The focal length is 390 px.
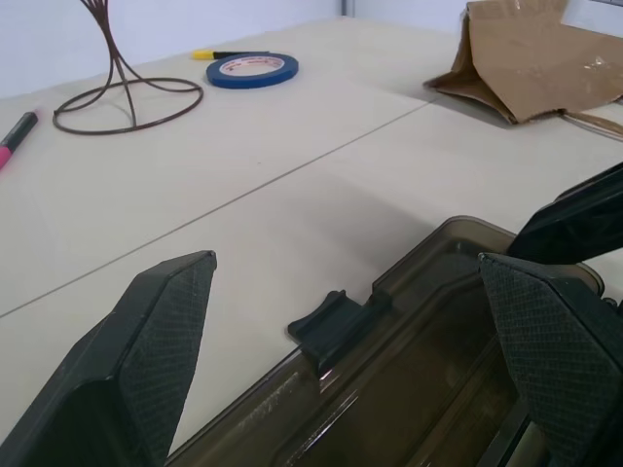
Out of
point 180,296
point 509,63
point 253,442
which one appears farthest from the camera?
point 509,63

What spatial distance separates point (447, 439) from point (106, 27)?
44.6 centimetres

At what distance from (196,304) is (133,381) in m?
0.028

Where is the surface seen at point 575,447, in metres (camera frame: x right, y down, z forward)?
(0.045, 0.036, 0.065)

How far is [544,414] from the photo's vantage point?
0.074 m

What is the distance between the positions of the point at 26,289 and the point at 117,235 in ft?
0.185

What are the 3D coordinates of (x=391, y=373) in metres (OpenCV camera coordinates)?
(0.033, 0.056, 0.159)

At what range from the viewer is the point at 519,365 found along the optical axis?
0.083 metres

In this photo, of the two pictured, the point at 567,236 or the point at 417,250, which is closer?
the point at 567,236

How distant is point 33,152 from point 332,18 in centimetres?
64.2

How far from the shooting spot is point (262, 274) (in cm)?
20.9

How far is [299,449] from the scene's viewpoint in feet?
0.452

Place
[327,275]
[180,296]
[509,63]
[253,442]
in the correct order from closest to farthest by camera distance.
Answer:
[180,296]
[253,442]
[327,275]
[509,63]

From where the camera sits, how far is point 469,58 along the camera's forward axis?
376 millimetres

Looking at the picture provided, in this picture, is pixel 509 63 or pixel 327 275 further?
pixel 509 63

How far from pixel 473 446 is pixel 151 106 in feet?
1.427

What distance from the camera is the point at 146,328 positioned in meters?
0.065

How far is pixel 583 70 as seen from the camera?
0.362 metres

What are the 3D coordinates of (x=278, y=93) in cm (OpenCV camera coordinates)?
(-3.7, -16.5, 44.7)

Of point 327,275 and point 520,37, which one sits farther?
point 520,37

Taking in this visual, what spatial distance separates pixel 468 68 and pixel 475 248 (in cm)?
25.9

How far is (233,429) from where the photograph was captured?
140 millimetres

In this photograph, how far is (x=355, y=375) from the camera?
0.518 ft
